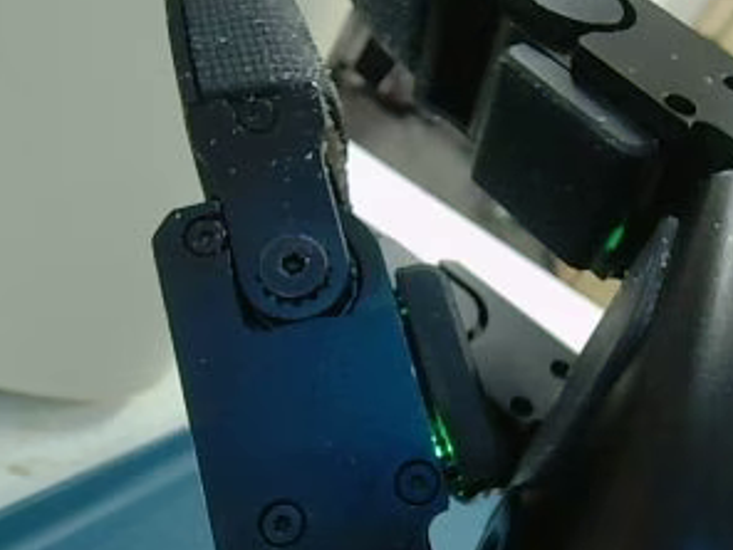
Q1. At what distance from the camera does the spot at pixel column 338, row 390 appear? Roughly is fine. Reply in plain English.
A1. The spot at pixel column 338, row 390 has a depth from the camera of 7 centimeters.

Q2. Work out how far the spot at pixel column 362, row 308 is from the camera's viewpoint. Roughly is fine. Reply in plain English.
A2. The picture puts the spot at pixel column 362, row 308 at a depth of 7 centimeters.

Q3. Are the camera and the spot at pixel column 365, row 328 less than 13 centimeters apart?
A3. yep

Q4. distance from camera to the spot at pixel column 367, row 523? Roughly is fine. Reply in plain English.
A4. From the viewpoint of this photo, the spot at pixel column 367, row 523 is 7 centimeters away.

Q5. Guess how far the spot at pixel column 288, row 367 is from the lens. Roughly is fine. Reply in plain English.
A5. As far as I can tell, the spot at pixel column 288, row 367 is 7 centimeters from the camera.

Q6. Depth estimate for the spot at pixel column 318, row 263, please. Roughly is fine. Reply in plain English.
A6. The spot at pixel column 318, row 263 is at a depth of 7 centimeters.

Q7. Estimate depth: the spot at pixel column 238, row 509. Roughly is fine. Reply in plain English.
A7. The spot at pixel column 238, row 509 is at a depth of 7 centimeters.

